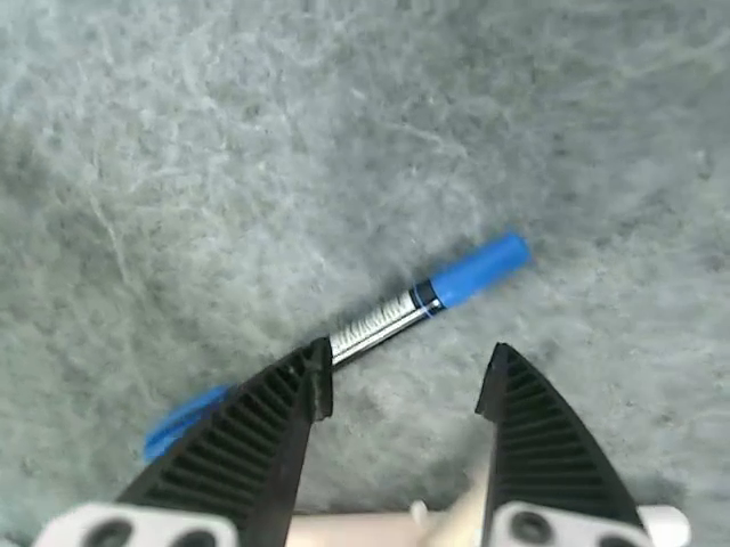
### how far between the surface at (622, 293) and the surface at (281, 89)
Somewhere around 107 mm.

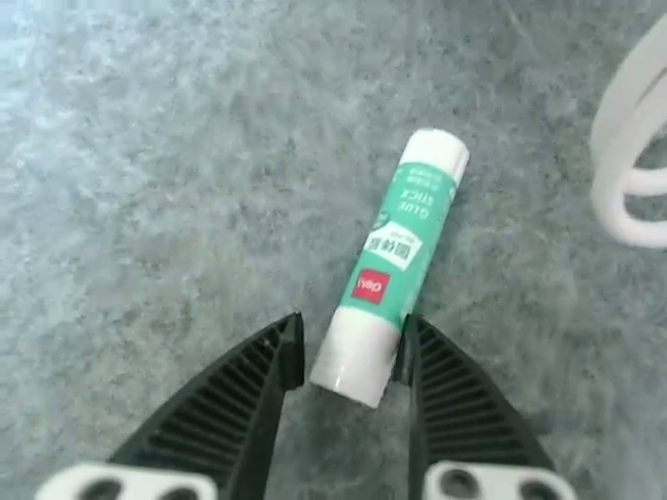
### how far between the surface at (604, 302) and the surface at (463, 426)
Somewhere around 86 mm.

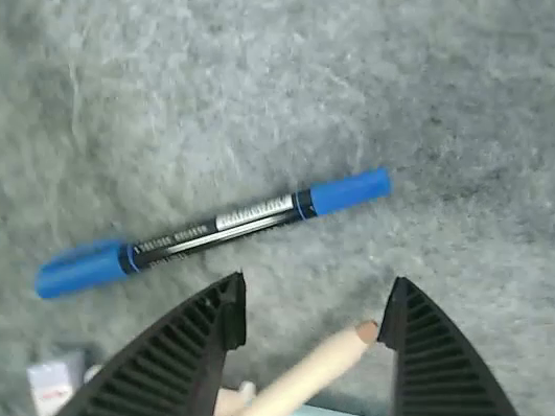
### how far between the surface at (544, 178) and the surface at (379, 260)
Somewhere around 58 mm.

